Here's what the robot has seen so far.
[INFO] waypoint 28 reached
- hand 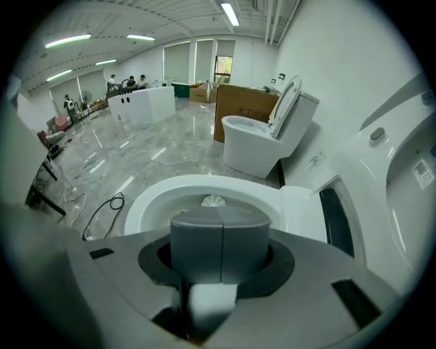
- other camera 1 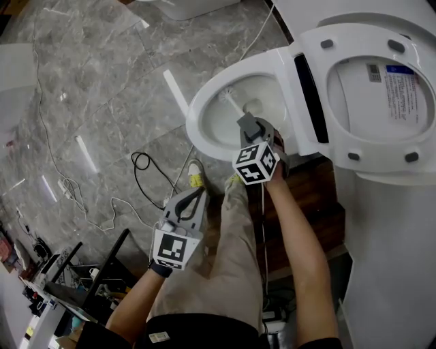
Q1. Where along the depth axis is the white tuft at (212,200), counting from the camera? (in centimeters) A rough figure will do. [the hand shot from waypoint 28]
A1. 32 cm

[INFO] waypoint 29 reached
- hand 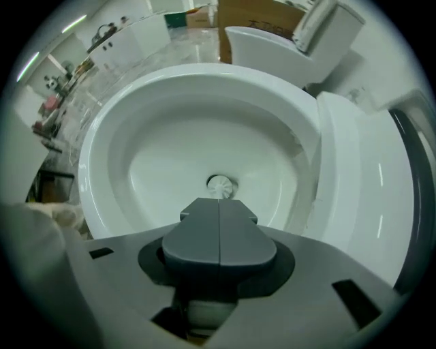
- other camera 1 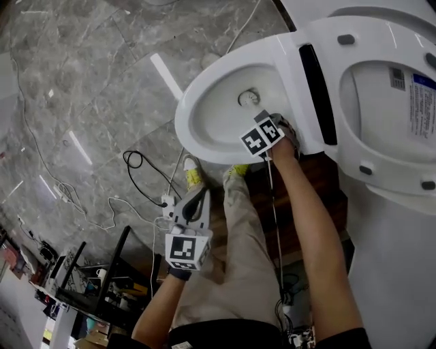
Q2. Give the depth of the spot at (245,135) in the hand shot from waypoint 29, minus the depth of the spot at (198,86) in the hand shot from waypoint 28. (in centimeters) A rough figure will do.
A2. -268 cm

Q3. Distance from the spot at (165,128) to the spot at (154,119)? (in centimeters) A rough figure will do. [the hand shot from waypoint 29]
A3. 3 cm

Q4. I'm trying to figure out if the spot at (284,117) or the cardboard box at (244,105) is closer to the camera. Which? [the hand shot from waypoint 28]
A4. The spot at (284,117)

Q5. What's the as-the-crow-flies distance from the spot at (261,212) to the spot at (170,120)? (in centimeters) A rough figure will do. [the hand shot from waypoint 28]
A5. 203 cm

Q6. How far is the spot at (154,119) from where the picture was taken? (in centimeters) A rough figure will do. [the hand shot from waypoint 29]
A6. 19 cm

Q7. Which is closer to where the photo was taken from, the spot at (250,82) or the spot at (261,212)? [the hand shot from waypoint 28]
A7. The spot at (261,212)

